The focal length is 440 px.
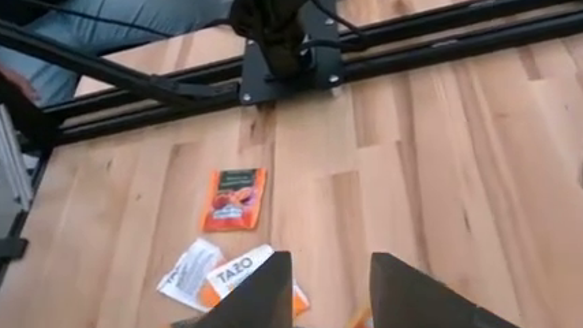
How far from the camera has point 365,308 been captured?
36.8 cm

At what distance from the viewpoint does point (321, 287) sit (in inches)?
15.39

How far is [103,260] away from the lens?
48.2cm

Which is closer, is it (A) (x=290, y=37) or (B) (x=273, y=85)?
(A) (x=290, y=37)

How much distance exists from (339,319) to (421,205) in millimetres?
131

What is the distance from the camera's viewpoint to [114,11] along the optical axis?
0.90 metres

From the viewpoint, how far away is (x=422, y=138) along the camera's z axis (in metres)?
0.46

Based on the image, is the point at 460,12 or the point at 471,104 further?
the point at 460,12

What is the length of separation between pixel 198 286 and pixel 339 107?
9.98 inches

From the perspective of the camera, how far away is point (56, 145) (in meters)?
0.63

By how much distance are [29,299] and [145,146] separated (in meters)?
0.22

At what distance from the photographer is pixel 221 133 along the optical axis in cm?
54.9

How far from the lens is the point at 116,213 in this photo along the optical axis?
519mm

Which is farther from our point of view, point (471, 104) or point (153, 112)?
point (153, 112)

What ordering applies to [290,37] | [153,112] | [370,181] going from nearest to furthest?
[370,181], [290,37], [153,112]

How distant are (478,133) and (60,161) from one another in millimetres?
534

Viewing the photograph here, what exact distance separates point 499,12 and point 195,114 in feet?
1.27

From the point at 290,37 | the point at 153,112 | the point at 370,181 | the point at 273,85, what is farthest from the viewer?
the point at 153,112

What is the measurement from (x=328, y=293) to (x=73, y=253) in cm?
30.7

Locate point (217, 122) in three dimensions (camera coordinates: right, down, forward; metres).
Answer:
(-0.093, -0.052, 0.564)

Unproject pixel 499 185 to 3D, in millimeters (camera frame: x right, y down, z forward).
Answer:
(190, 20, 403)

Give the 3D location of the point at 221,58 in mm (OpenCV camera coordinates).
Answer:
(-99, -149, 639)

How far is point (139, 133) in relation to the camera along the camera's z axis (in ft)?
1.96
